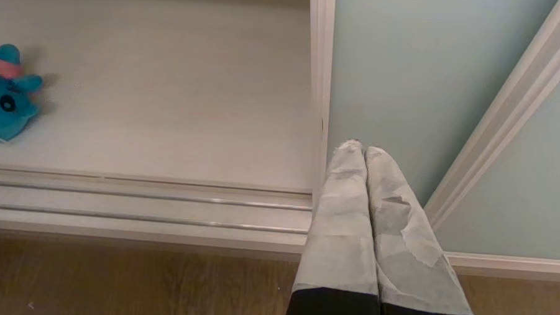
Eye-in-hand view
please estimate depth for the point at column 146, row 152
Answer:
~71.2 cm
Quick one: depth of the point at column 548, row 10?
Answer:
~26.0 cm
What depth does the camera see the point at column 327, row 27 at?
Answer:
~29.7 cm
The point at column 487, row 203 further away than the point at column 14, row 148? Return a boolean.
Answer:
false
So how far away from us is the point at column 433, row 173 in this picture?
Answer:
~46.9 cm
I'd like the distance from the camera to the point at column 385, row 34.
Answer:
~30.3 cm
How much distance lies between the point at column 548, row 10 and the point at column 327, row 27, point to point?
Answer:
~15.3 cm
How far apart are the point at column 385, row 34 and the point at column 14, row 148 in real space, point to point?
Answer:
~68.4 cm
